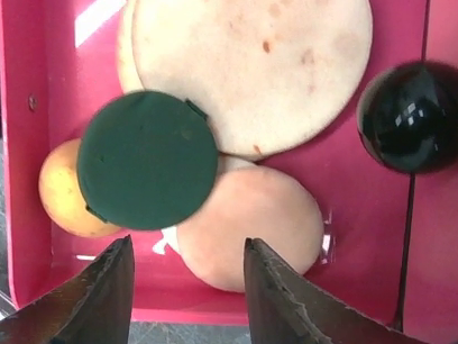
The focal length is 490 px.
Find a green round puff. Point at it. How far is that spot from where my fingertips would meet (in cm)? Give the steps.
Where the fingertips would meet: pixel (187, 247), depth: about 15.0 cm
Green round puff: pixel (147, 157), depth: about 17.6 cm
Forward = object depth - fingertip depth = 17.6 - 15.0 = 2.6 cm
Right of the fingertips: about -1.5 cm
Down from the fingertips: about -2.9 cm
Straight-line distance = sqrt(forward^2 + right^2 + down^2) = sqrt(2.6^2 + (-1.5)^2 + (-2.9)^2) = 4.2 cm
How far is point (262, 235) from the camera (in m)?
0.191
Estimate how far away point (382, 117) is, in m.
0.125
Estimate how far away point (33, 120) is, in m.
0.196
